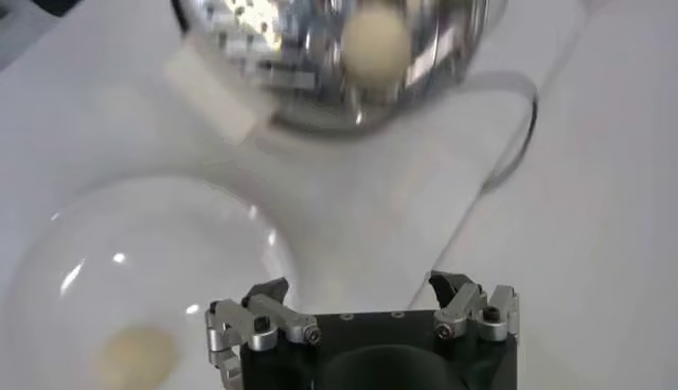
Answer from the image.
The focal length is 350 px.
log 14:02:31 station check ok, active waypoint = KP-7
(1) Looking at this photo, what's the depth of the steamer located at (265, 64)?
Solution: ~0.335 m
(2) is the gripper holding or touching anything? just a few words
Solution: nothing that i can see
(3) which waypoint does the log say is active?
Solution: the active waypoint is KP-7.
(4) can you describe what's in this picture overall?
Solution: a black and silver gripper is at the bottom, above a white surface. there's a shiny metal pan or steamer at the top with a pale round item in it, and a white dish at the lower left with another pale round item. the picture is a bit blurry.
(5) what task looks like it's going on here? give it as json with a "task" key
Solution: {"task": "probably moving pale bun-like items between a metal pan and a white dish"}
